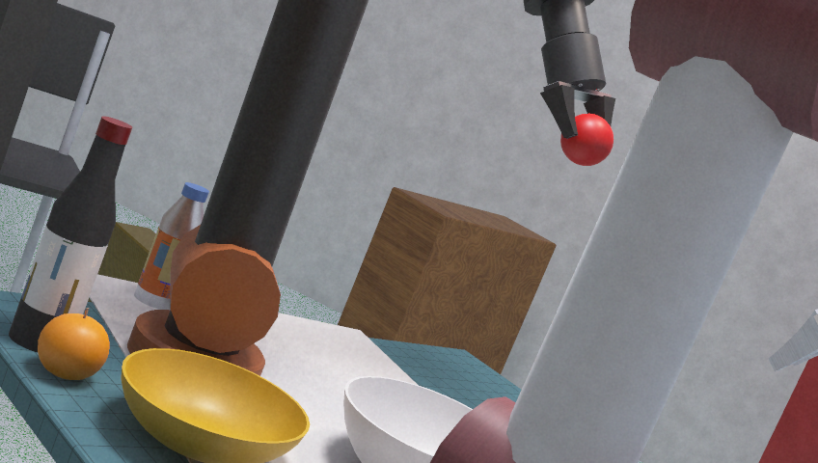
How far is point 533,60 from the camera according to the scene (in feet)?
13.551

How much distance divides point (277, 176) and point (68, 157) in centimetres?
213.7

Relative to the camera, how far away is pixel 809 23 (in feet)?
1.827

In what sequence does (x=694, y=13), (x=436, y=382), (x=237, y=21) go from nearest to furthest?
1. (x=694, y=13)
2. (x=436, y=382)
3. (x=237, y=21)

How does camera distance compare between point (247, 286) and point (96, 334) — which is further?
point (247, 286)

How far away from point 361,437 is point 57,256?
33.2 centimetres

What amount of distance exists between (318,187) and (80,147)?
44.06 inches

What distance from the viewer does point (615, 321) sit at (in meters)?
0.613

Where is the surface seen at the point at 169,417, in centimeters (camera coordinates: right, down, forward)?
(-19.7, 15.3, 90.9)

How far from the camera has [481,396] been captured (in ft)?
4.863

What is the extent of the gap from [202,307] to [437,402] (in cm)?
27.3

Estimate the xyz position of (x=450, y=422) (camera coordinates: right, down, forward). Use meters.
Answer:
(0.045, 0.204, 1.173)

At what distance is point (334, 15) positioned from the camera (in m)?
1.065

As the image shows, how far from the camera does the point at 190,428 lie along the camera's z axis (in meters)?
0.906

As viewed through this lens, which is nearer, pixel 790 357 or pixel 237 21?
pixel 790 357

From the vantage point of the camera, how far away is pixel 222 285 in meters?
1.091

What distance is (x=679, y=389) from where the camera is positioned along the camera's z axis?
402.4cm
